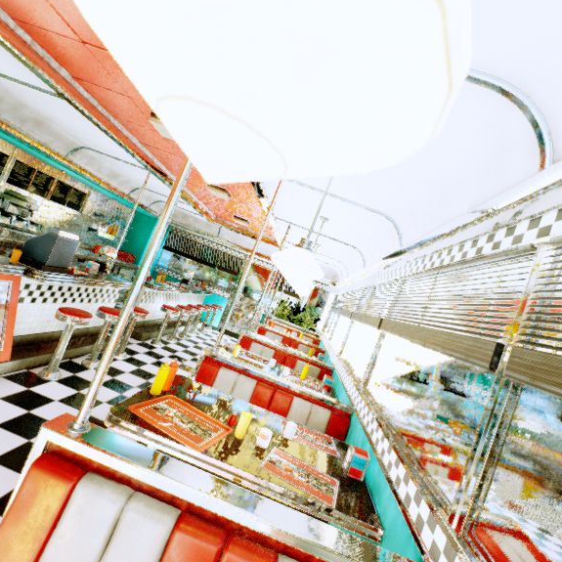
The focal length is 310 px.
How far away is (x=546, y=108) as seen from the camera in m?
1.24

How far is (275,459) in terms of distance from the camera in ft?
6.62

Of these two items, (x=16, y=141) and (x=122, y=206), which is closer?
(x=16, y=141)

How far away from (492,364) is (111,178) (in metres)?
7.75

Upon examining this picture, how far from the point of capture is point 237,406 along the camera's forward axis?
8.65 ft

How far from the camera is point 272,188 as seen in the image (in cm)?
394

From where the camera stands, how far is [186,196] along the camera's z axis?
654cm

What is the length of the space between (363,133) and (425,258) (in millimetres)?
2658

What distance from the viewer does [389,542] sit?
161 centimetres

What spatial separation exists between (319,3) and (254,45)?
0.05 m

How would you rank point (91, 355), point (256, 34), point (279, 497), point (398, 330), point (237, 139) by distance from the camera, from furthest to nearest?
point (91, 355)
point (398, 330)
point (279, 497)
point (237, 139)
point (256, 34)

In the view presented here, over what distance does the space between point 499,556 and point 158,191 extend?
26.0ft

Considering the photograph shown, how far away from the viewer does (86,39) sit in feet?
8.29

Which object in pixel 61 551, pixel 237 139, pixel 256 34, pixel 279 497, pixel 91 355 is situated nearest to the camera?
pixel 256 34

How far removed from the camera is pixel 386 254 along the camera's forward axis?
3.87 meters

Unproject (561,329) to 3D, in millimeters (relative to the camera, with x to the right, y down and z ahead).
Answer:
(951, 165, 1022)

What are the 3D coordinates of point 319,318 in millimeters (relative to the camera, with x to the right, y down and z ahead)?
(1206, 1153, 9711)

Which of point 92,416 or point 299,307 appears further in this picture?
point 299,307

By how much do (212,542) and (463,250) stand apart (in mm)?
2027

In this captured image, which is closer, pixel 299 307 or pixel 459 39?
pixel 459 39

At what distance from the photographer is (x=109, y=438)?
4.44 ft

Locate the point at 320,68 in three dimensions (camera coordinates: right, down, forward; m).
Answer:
(0.03, -0.16, 0.23)

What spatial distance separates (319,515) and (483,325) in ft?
4.43
